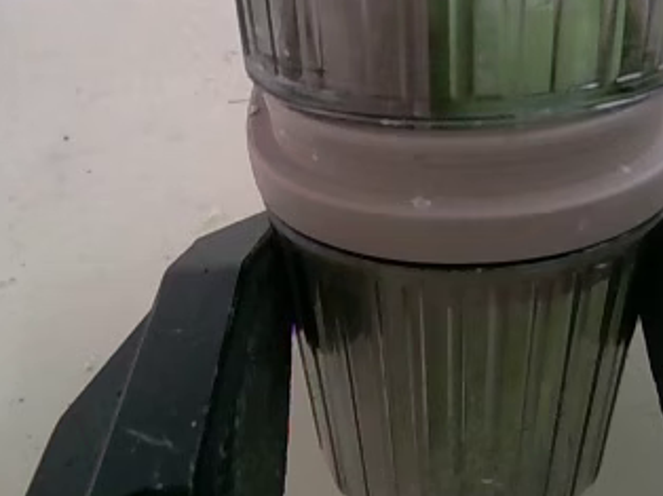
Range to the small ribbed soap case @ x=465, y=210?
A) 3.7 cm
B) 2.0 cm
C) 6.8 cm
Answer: C
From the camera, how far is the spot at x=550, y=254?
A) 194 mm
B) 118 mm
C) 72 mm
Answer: C
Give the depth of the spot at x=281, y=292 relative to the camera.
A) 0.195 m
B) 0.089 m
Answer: B
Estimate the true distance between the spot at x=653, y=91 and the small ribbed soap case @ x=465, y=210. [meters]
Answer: 0.020 m
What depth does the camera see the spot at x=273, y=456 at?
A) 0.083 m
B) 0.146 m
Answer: A
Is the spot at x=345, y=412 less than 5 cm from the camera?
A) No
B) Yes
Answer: A
